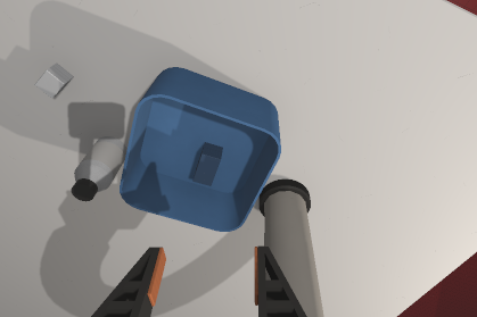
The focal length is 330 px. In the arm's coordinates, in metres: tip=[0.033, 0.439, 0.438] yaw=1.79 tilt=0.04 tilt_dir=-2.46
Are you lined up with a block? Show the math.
Block: at (207, 164)
Where the gripper would land: (244, 31)
Offset right in the image ≈ -0.058 m
Offset up in the image ≈ -0.186 m
Image right, in the arm's axes = (cos(yaw), sin(yaw)) = (cos(1.79), sin(1.79)) = (-0.217, 0.976)
Image up, in the arm's axes = (-sin(yaw), cos(yaw)) = (-0.976, -0.217)
Move = offset right * image right + offset up * image up = -0.058 * (-0.217, 0.976) + (-0.186) * (-0.976, -0.217) = (0.194, -0.016) m
Goal = tip + move = (0.033, 0.439) + (0.194, -0.016) = (0.227, 0.423) m
Distance to move = sqrt(0.194^2 + (-0.016)^2) = 0.195 m
Lined up (within 0.02 m)? 0.195 >= 0.02, so no
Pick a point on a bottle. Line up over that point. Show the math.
Bottle: at (98, 168)
Where the gripper would land: (244, 31)
Offset right in the image ≈ -0.203 m
Offset up in the image ≈ -0.166 m
Image right, in the arm's axes = (cos(yaw), sin(yaw)) = (cos(1.79), sin(1.79)) = (-0.217, 0.976)
Image up, in the arm's axes = (-sin(yaw), cos(yaw)) = (-0.976, -0.217)
Move = offset right * image right + offset up * image up = -0.203 * (-0.217, 0.976) + (-0.166) * (-0.976, -0.217) = (0.206, -0.162) m
Goal = tip + move = (0.033, 0.439) + (0.206, -0.162) = (0.239, 0.277) m
Distance to move = sqrt(0.206^2 + (-0.162)^2) = 0.262 m
Lined up before moving (within 0.02 m)? 0.262 >= 0.02, so no
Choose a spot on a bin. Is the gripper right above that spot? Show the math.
Bin: at (184, 142)
Where the gripper would land: (244, 31)
Offset right in the image ≈ -0.097 m
Offset up in the image ≈ -0.169 m
Image right, in the arm's axes = (cos(yaw), sin(yaw)) = (cos(1.79), sin(1.79)) = (-0.217, 0.976)
Image up, in the arm's axes = (-sin(yaw), cos(yaw)) = (-0.976, -0.217)
Move = offset right * image right + offset up * image up = -0.097 * (-0.217, 0.976) + (-0.169) * (-0.976, -0.217) = (0.186, -0.058) m
Goal = tip + move = (0.033, 0.439) + (0.186, -0.058) = (0.219, 0.381) m
Distance to move = sqrt(0.186^2 + (-0.058)^2) = 0.195 m
Lined up (within 0.02 m)? 0.195 >= 0.02, so no
